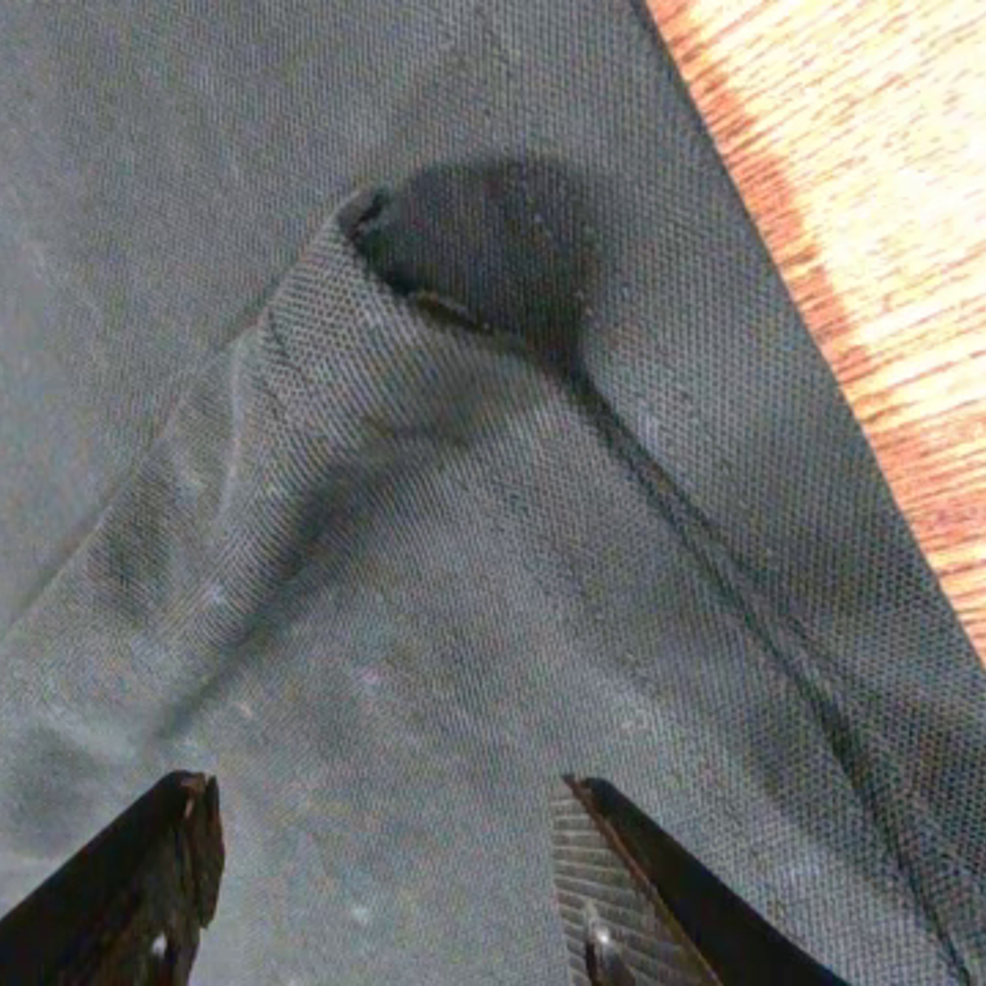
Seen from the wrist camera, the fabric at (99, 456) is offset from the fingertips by 0.051 m to the left.
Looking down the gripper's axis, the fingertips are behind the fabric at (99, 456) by 0.072 m.
